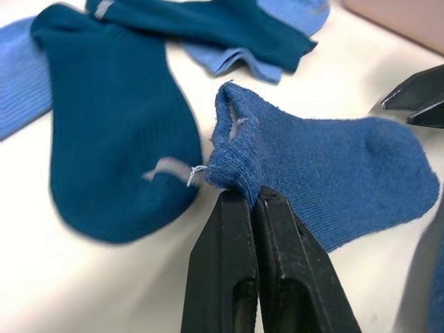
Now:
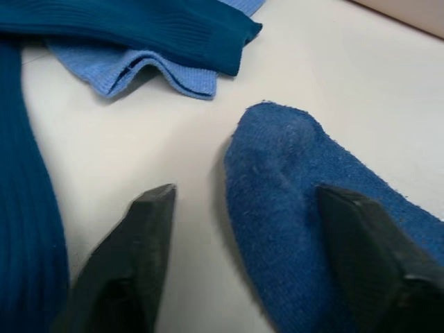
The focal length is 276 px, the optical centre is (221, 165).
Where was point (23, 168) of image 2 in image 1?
[176, 100]
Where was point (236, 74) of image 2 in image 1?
[294, 72]
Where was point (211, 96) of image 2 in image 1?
[276, 82]
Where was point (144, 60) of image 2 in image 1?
[239, 54]
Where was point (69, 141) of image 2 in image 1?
[194, 94]
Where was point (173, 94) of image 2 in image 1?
[253, 78]
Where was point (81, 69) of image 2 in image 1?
[200, 56]
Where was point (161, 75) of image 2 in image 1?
[246, 66]
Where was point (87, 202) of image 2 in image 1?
[205, 123]
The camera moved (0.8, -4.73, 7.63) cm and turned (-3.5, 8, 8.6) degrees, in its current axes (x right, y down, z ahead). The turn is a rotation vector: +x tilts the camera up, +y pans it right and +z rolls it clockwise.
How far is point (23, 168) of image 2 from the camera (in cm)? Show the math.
Same point in image 1: (176, 100)
Lens distortion: small
Corrected for the turn = (176, 100) rotated by (3.5, -8, -8.6) degrees = (123, 90)
Disparity in x = 123 - 23 = 100 px
Pixels from centre = 123 - 221 = -98 px
Depth = (focal length · move right - pixels from centre · move ahead) / disparity = (276 · 0.8 - (-98) · 7.63) / 100 = (220.8 - (-747.74)) / 100 = 968.54 / 100 = 9.7 cm
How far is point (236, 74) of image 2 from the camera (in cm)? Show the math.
Same point in image 1: (294, 72)
Lens distortion: small
Corrected for the turn = (294, 72) rotated by (3.5, -8, -8.6) degrees = (240, 48)
Disparity in y = 48 - 74 = -26 px
Pixels from centre = 48 - 165 = -117 px
Depth = (focal length · move down - pixels from centre · move ahead) / disparity = (276 · (-4.73) - (-117) · 7.63) / (-26) = (-1305.48 - (-892.71)) / (-26) = -412.77 / (-26) = 15.9 cm
